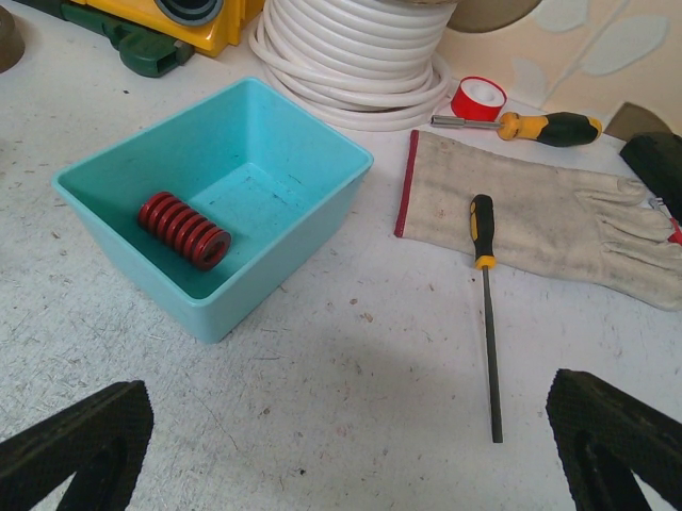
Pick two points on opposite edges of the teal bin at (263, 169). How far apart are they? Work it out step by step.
True size ≈ 11.8 cm
Endpoints: (161, 122), (296, 267)
Size in the image = √((296 − 161)² + (267 − 122)²) = 198 px
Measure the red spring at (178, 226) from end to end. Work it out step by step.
True size ≈ 5.7 cm
Endpoints: (145, 204), (222, 257)
Size in the image = √((222 − 145)² + (257 − 204)²) = 93 px
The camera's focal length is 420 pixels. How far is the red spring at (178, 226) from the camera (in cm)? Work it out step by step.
Depth = focal length × true size / size in the image = 420 × 5.7 / 93 = 25.7 cm
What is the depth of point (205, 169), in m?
0.292
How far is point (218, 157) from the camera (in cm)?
29.7
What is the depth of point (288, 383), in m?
0.240
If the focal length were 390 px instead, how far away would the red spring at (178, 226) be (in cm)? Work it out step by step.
Depth = focal length × true size / size in the image = 390 × 5.7 / 93 = 23.9 cm
